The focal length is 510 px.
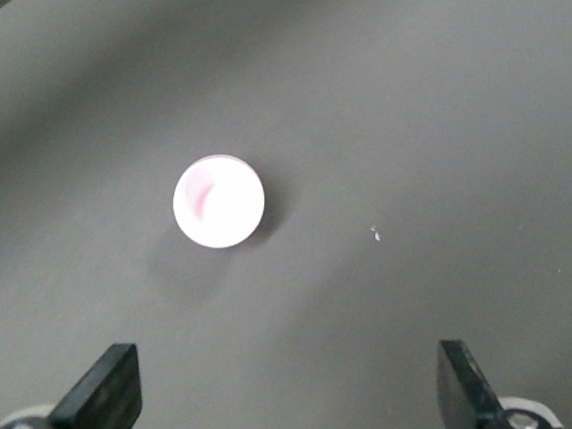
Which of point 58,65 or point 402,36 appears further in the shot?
point 402,36

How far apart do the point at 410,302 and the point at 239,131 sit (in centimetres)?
25.1

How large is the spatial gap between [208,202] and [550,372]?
40.0 cm

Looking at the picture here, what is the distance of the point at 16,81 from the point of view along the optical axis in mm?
513

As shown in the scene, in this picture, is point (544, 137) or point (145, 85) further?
point (544, 137)

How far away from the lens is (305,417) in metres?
0.511

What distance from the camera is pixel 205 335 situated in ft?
1.672

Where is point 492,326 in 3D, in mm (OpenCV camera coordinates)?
(218, 119, 535)

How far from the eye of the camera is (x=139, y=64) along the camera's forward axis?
52.5cm

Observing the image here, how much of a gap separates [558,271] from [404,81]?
10.60 inches

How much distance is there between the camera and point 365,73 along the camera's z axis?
0.546 metres

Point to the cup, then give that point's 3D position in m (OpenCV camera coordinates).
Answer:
(218, 202), at (-0.061, -0.011, 0.477)

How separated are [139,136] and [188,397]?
0.258m

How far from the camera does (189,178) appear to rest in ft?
1.492

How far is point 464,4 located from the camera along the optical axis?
0.563 meters

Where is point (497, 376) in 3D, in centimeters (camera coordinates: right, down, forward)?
(22.2, 17.0, 53.1)

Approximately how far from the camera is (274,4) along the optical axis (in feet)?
1.777
